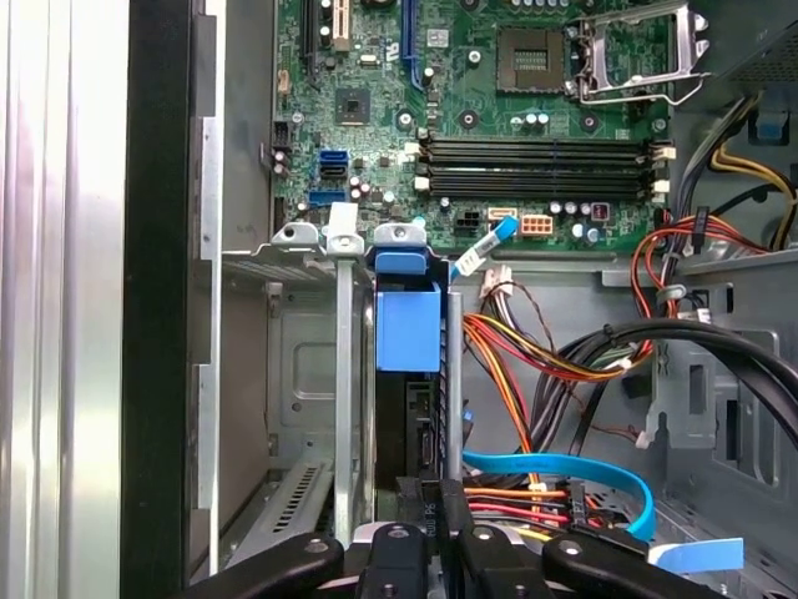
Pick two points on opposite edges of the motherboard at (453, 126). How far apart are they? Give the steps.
Physical span ≈ 23.9 cm
Edges: (274, 126), (667, 126)
Apparent span = 667 - 274 = 393 px
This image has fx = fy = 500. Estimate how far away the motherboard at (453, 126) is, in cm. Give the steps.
Distance from the camera = focal length × physical span / apparent span = 500 × 23.9 / 393 = 30.4 cm
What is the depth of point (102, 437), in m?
0.317
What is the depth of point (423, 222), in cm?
29.4
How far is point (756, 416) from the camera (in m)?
0.288
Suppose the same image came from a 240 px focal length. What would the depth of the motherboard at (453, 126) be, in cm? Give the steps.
Distance from the camera = focal length × physical span / apparent span = 240 × 23.9 / 393 = 14.6 cm
